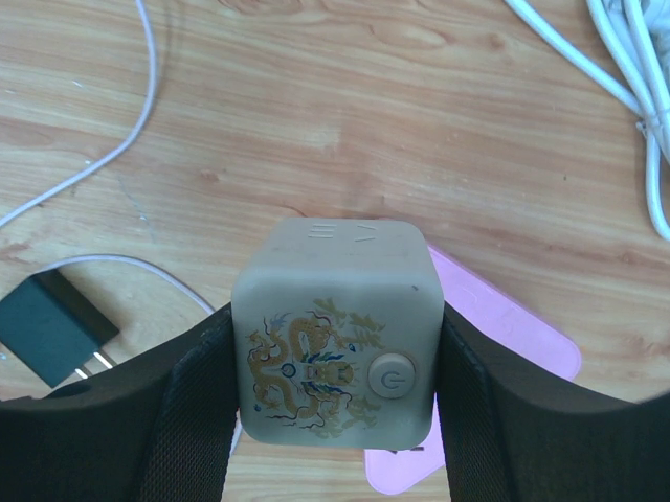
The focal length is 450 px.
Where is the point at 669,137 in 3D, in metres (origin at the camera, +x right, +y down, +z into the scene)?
(0.192, -0.065, 0.246)

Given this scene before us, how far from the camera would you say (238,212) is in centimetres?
25.5

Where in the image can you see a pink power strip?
(505, 336)

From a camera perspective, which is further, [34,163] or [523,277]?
[523,277]

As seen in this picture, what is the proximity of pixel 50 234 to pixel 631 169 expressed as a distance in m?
0.344

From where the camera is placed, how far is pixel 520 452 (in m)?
0.063

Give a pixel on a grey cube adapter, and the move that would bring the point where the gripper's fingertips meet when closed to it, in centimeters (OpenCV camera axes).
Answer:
(337,277), offset (-0.1, -1.2, -3.9)

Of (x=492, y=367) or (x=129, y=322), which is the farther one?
(x=129, y=322)

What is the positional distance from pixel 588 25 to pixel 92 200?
30.5 centimetres

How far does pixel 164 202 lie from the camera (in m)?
0.250

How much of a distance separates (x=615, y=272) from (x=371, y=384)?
239 millimetres

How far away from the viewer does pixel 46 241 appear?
0.810 ft

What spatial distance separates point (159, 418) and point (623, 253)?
11.59 inches

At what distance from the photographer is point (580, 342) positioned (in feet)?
0.927

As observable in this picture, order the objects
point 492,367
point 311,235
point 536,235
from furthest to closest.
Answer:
point 536,235 → point 311,235 → point 492,367

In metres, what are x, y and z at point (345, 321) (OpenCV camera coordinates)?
(0.003, 0.017, 0.112)

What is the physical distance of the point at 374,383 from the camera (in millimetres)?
114

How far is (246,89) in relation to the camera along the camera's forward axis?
24.9 centimetres

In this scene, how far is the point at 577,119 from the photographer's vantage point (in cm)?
26.8
